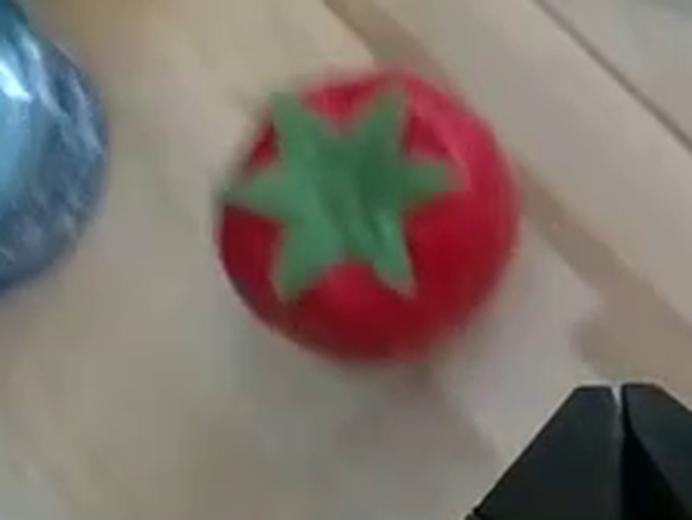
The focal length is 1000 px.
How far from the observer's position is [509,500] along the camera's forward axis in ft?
0.249

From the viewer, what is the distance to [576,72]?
0.862 ft

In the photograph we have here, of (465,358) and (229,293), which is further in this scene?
(229,293)

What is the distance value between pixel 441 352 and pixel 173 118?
101mm

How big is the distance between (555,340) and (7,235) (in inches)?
5.35

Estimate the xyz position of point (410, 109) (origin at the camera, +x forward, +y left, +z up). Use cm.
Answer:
(20.7, -1.4, 3.1)

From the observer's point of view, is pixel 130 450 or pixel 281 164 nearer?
pixel 281 164

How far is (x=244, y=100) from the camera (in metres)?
0.285

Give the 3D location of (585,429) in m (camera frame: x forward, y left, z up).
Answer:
(0.090, -0.022, -0.016)

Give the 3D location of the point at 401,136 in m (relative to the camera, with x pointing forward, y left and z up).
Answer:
(0.205, -0.012, 0.025)

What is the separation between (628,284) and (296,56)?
112 mm

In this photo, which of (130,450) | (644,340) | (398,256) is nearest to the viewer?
(398,256)

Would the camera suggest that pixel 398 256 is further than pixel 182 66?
No

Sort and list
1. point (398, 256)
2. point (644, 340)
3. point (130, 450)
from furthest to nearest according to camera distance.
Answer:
point (130, 450) → point (644, 340) → point (398, 256)

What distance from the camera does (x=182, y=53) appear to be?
29.4 centimetres

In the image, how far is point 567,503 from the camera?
7.4cm

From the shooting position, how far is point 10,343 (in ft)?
0.920

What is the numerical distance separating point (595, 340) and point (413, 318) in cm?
6.0

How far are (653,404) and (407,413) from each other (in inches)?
6.10

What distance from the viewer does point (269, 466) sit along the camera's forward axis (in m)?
0.253

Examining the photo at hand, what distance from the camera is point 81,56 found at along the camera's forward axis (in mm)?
301

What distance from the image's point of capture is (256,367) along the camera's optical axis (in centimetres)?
26.1

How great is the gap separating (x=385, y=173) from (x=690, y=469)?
0.427 feet
